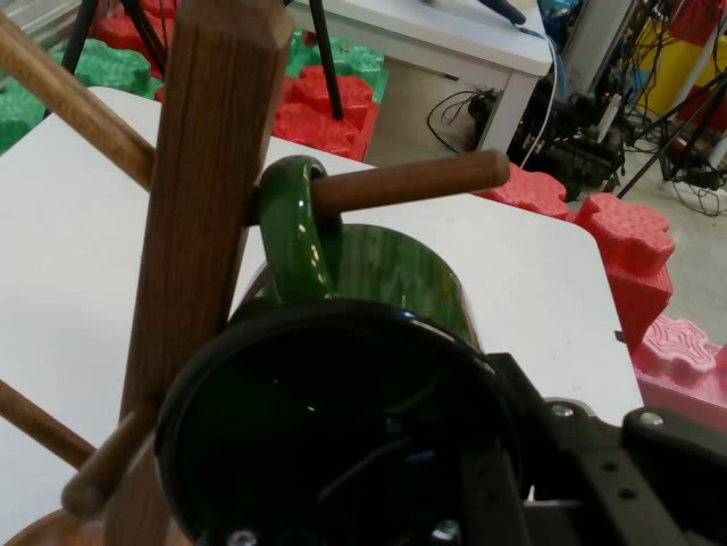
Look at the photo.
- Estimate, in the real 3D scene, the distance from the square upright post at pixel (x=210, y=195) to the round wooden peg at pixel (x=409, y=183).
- 4.3 cm
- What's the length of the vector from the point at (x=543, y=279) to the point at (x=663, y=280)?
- 32.8 cm
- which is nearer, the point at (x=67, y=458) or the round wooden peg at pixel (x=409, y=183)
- the round wooden peg at pixel (x=409, y=183)
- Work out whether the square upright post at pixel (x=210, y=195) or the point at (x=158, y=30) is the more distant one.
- the point at (x=158, y=30)
